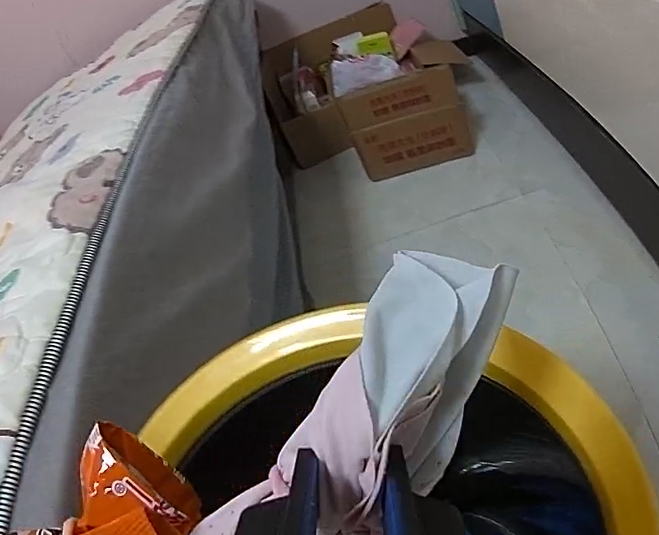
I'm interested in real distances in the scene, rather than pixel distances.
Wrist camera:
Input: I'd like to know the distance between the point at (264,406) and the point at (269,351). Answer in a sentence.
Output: A string stretched from the point at (264,406) to the point at (269,351) would measure 3.6 cm.
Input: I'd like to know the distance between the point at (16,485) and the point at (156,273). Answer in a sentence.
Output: A string stretched from the point at (16,485) to the point at (156,273) would measure 24.3 cm.
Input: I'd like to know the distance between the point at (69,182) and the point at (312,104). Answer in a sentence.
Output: A string stretched from the point at (69,182) to the point at (312,104) would measure 94.9 cm.
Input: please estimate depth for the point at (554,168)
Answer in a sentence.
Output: Looking through the camera, the point at (554,168) is about 108.1 cm away.
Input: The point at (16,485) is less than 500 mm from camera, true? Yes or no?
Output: yes
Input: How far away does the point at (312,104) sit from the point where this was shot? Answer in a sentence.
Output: From where the picture was taken, the point at (312,104) is about 139.2 cm away.
